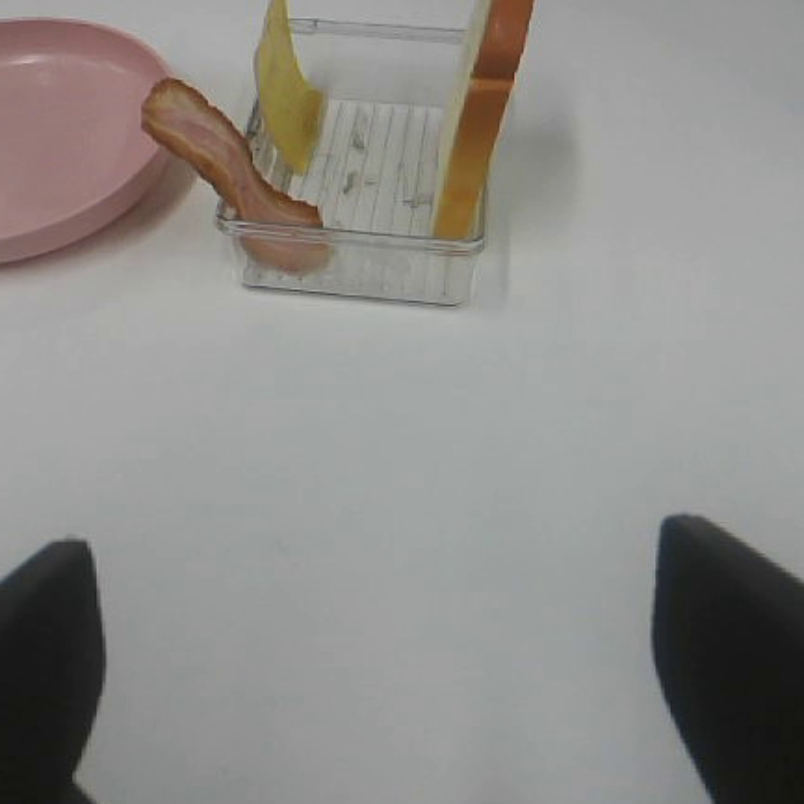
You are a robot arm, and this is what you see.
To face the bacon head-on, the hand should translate 8.0 centimetres left and 1.7 centimetres up.
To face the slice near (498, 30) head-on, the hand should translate 6.9 centimetres right and 5.7 centimetres up.
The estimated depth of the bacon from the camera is 44.6 centimetres.
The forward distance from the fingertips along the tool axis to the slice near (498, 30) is 34.8 centimetres.
